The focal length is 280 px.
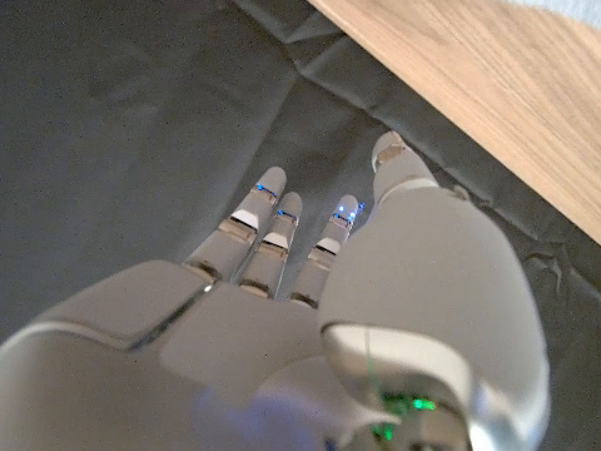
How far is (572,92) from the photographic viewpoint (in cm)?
18.6

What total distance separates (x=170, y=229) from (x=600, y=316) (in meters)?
0.550

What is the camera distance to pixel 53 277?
321 millimetres

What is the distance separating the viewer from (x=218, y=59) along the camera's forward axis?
0.301 meters

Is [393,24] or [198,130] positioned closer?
[393,24]

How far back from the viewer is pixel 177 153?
1.014ft

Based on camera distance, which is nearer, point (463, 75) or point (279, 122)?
point (463, 75)

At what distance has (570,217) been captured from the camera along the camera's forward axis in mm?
313

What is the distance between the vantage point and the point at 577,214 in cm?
30.0

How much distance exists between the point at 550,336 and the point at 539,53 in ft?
1.091

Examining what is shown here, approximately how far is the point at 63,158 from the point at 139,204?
83 mm

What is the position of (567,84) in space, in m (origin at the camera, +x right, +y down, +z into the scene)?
(0.190, -0.093, 0.184)

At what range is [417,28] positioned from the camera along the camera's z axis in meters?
0.233

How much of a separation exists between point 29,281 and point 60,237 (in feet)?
0.185

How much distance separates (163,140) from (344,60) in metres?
0.210

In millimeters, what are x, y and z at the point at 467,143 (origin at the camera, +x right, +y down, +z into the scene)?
(196, -88, 311)

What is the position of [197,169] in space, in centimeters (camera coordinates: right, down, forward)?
(-11.0, -5.5, 31.1)

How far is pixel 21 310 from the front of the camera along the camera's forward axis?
12.75 inches

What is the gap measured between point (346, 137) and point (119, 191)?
0.249 meters

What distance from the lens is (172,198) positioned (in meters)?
0.314

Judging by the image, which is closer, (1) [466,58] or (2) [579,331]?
(1) [466,58]
